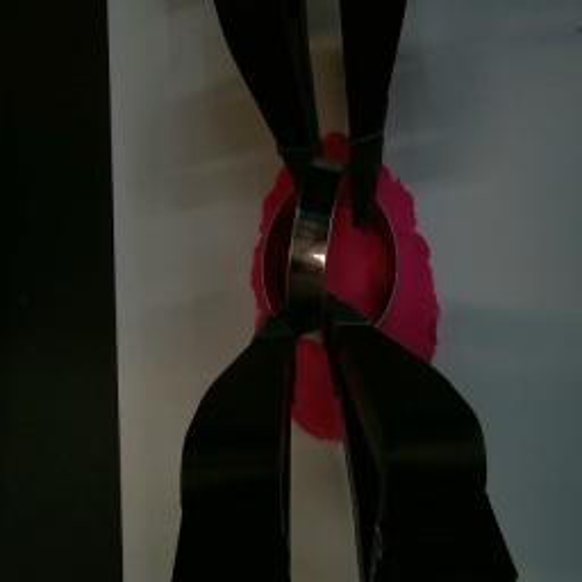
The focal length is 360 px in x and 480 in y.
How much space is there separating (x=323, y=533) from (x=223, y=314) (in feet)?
0.291

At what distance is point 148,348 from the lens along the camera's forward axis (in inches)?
6.97

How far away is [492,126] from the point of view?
153mm

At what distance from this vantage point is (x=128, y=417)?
0.178 meters

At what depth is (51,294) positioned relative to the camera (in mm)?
187

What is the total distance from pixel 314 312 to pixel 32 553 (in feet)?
0.611

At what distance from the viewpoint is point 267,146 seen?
0.555 feet

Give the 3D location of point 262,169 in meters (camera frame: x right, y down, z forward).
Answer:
(-0.013, -0.043, 0.169)

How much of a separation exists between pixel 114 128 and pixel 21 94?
0.059 m

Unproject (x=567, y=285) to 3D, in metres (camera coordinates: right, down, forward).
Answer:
(0.115, -0.002, 0.147)

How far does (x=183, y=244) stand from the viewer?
175 mm

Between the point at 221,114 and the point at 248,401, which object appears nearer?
the point at 248,401

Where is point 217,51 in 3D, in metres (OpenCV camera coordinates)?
(-0.036, -0.089, 0.174)

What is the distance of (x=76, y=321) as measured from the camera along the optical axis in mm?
184

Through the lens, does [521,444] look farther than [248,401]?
Yes

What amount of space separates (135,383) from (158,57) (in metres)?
0.124

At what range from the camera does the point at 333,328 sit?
4.80 inches

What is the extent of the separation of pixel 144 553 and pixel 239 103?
0.568 ft

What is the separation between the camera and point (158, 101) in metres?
0.179

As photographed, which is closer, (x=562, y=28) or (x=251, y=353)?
(x=251, y=353)

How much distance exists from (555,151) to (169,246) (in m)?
0.176
